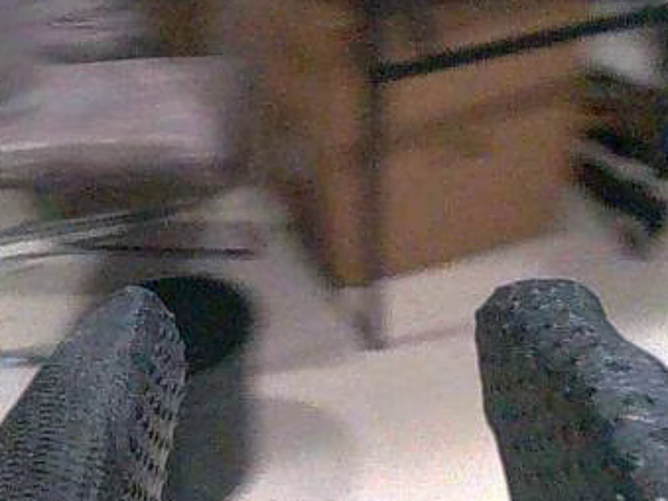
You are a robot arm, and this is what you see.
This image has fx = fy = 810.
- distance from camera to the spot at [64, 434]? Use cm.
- 6.6 centimetres
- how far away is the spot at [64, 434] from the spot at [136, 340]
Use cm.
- 1.8 centimetres
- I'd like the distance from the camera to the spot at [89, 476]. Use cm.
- 6.3 centimetres
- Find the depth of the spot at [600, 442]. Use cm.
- 7.1 centimetres
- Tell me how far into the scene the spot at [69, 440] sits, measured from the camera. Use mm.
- 65 millimetres
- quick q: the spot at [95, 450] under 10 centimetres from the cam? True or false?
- true
